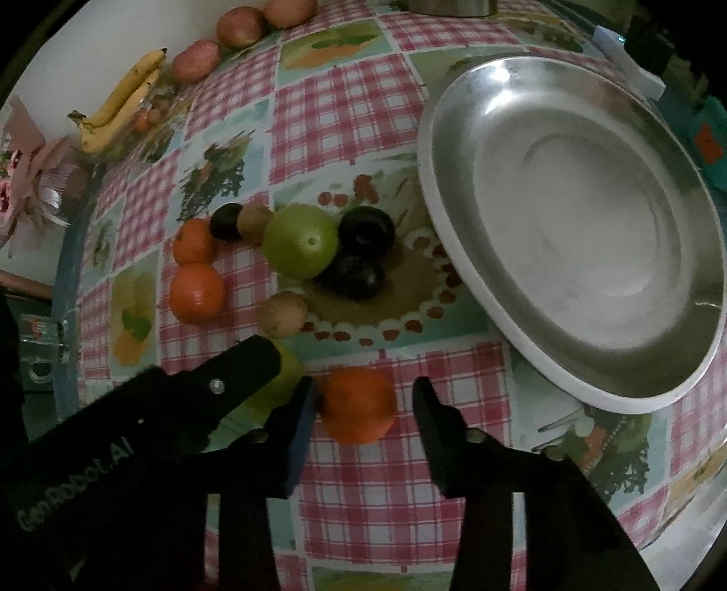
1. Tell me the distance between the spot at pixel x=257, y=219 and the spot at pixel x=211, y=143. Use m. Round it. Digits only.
0.15
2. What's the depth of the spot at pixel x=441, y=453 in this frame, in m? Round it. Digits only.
0.07
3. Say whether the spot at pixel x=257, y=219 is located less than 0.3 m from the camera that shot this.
Yes.
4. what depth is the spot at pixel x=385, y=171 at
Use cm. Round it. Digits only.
15
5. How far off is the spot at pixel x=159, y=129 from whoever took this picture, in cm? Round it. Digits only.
25
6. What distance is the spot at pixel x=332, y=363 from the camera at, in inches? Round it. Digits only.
6
